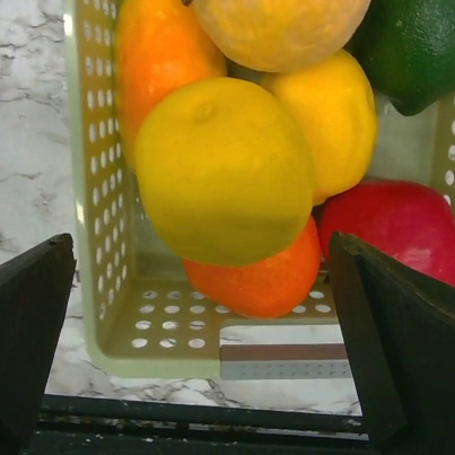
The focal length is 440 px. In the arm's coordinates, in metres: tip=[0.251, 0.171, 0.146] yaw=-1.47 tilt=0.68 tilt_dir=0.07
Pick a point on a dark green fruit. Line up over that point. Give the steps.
Dark green fruit: pixel (421, 42)
Spot straight below the gripper: (203, 231)
Offset right in the image ~ 0.101 m
Offset up in the image ~ 0.074 m
Image right, in the arm's axes = (cos(yaw), sin(yaw)) = (cos(-1.47), sin(-1.47)) = (0.101, -0.995)
Image up, in the arm's axes = (-sin(yaw), cos(yaw)) = (0.995, 0.101)
Move = offset right * image right + offset up * image up = 0.101 * (0.101, -0.995) + 0.074 * (0.995, 0.101) = (0.084, -0.093) m
New position = tip + move = (0.251, 0.171) + (0.084, -0.093) = (0.335, 0.078) m
Length of the move = sqrt(0.084**2 + (-0.093)**2) = 0.125 m
Lined up before moving (within 0.02 m)? 0.125 >= 0.02, so no
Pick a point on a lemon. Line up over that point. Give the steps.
Lemon: pixel (225, 172)
Spot straight below the gripper: (203, 231)
Offset right in the image ~ 0.007 m
Offset up in the image ~ 0.023 m
Image right, in the arm's axes = (cos(yaw), sin(yaw)) = (cos(-1.47), sin(-1.47)) = (0.101, -0.995)
Image up, in the arm's axes = (-sin(yaw), cos(yaw)) = (0.995, 0.101)
Move = offset right * image right + offset up * image up = 0.007 * (0.101, -0.995) + 0.023 * (0.995, 0.101) = (0.024, -0.005) m
New position = tip + move = (0.251, 0.171) + (0.024, -0.005) = (0.275, 0.166) m
Length of the move = sqrt(0.024**2 + (-0.005)**2) = 0.025 m
Lined up before moving (within 0.02 m)? 0.025 >= 0.02, so no
